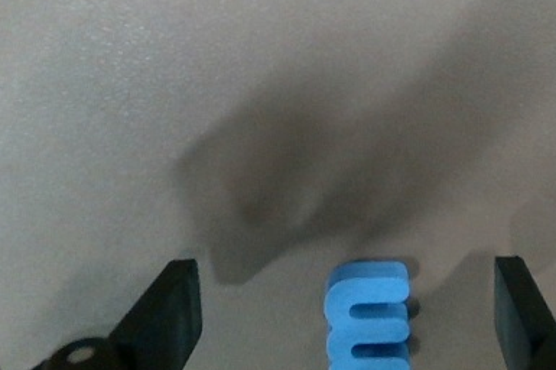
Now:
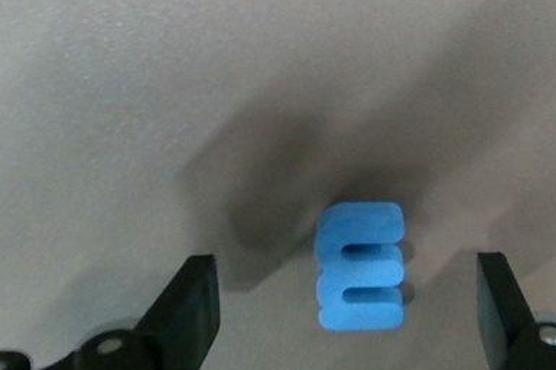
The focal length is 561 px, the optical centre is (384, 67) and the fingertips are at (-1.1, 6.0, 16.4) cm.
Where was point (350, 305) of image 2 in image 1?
[359, 360]
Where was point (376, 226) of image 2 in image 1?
[383, 286]
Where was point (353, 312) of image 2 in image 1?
[361, 367]
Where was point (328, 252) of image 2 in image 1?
[338, 310]
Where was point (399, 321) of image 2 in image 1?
out of view
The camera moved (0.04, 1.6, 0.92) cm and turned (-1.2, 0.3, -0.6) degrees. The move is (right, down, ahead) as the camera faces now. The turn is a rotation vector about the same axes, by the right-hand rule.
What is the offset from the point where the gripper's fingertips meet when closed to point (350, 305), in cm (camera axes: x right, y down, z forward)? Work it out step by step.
Same point in image 1: (359, 360)
Lens distortion: small
With the camera's turn undone = (359, 360) rotated by (1.2, -0.3, 0.6) degrees = (353, 345)
Shift in y = 345 - 305 = 40 px
Pixels from centre = 345 - 67 = 278 px
Depth = (focal length · move down - pixels from centre · move ahead) / shift = (561 · 1.6 - 278 · 0.92) / 40 = (897.6 - 255.76) / 40 = 641.84 / 40 = 16.0 cm
Right of the camera = (x - centre x) · depth / focal length = (350 - 384) · 16.0 / 561 = -1.0 cm
Down from the camera = (y - centre y) · depth / focal length = (305 - 67) · 16.0 / 561 = 6.8 cm
From the fingertips = (right, down, depth) - fingertips = (-1.0, 6.8, 16.0) - (-1.1, 6.0, 16.4) = (0.1, 0.8, -0.4) cm
Would closing now pinch that exact spot? yes
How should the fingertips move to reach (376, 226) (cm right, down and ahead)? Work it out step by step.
Same point in image 1: (383, 286)
Lens distortion: small
With the camera's turn undone = (383, 286) rotated by (1.2, -0.3, 0.6) degrees = (378, 273)
Shift in y = 273 - 226 = 47 px
Pixels from centre = 273 - 67 = 206 px
Depth = (focal length · move down - pixels from centre · move ahead) / shift = (561 · 1.6 - 206 · 0.92) / 47 = (897.6 - 189.52) / 47 = 708.08 / 47 = 15.1 cm
Right of the camera = (x - centre x) · depth / focal length = (376 - 384) · 15.1 / 561 = -0.2 cm
Down from the camera = (y - centre y) · depth / focal length = (226 - 67) · 15.1 / 561 = 4.3 cm
From the fingertips = (right, down, depth) - fingertips = (-0.2, 4.3, 15.1) - (-1.1, 6.0, 16.4) = (0.9, -1.7, -1.3) cm
Would closing now pinch that exact spot? no
